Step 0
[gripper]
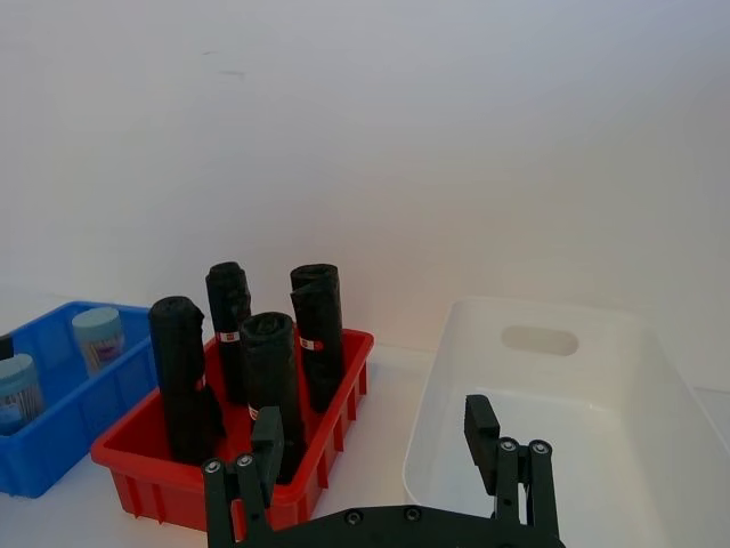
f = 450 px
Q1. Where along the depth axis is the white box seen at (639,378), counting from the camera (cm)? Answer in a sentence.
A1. Along the camera's viewing axis, the white box seen at (639,378) is 43.5 cm out.

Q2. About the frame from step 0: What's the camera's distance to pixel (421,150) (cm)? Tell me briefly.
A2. The camera sees pixel (421,150) at a depth of 51.9 cm.

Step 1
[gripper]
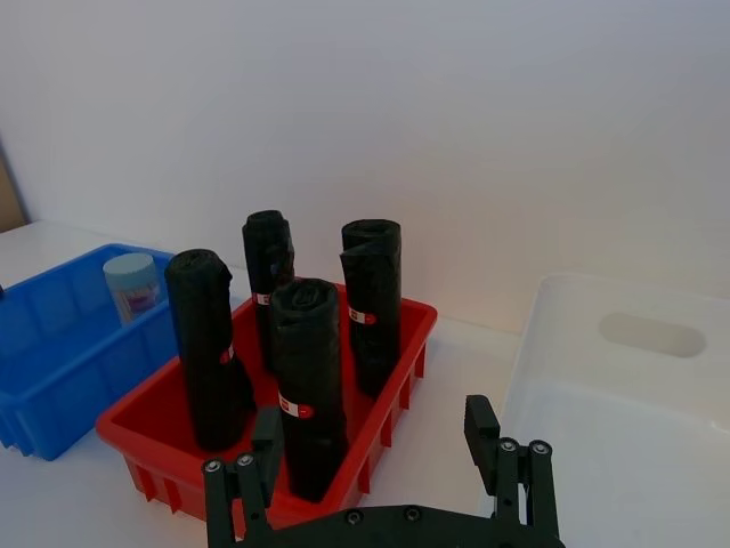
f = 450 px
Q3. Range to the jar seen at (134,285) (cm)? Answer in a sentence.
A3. The z-distance from the camera to the jar seen at (134,285) is 46.8 cm.

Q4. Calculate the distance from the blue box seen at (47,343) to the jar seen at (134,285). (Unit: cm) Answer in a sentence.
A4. The blue box seen at (47,343) and the jar seen at (134,285) are 12.2 cm apart.

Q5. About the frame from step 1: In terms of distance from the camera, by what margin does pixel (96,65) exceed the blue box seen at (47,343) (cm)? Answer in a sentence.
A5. The offset in depth of pixel (96,65) relative to the blue box seen at (47,343) is 11.0 cm.

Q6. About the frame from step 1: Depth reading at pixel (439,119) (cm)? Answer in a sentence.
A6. From where the picture was taken, pixel (439,119) is about 44.5 cm away.

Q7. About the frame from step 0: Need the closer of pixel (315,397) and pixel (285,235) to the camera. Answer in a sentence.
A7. Between pixel (285,235) and pixel (315,397), the nearer to the camera turns out to be pixel (315,397).

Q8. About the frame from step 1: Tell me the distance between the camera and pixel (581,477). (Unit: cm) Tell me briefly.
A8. Pixel (581,477) sits 33.9 cm from the camera.

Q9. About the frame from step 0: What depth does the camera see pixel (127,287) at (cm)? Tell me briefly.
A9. Looking through the camera, pixel (127,287) is about 72.1 cm away.

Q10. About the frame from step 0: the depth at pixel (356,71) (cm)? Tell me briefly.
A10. The camera's distance to pixel (356,71) comes out to 50.7 cm.

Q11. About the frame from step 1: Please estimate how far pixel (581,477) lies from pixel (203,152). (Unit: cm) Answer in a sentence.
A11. Taking depth into account, pixel (581,477) and pixel (203,152) are 54.7 cm apart.

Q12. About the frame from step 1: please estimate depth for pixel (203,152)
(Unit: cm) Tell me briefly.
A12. Measured from the camera, pixel (203,152) is 58.4 cm away.

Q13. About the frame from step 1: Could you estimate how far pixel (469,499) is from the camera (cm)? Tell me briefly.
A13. The photo places pixel (469,499) at a depth of 32.7 cm.

